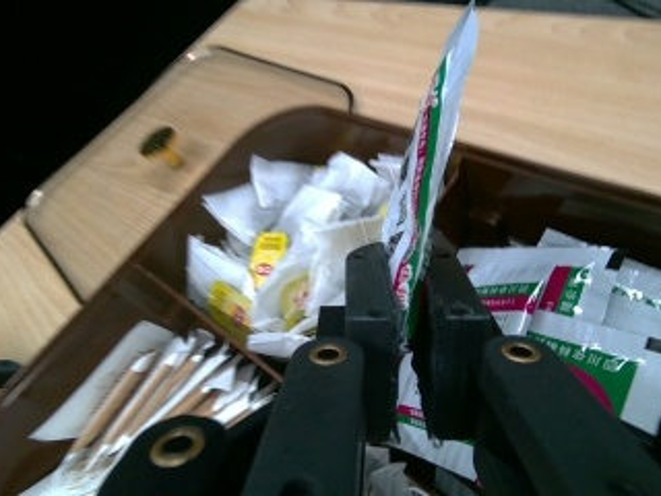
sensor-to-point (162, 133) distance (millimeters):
364
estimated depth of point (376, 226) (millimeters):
207
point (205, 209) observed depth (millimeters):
258
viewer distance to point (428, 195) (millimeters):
85
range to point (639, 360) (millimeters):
135
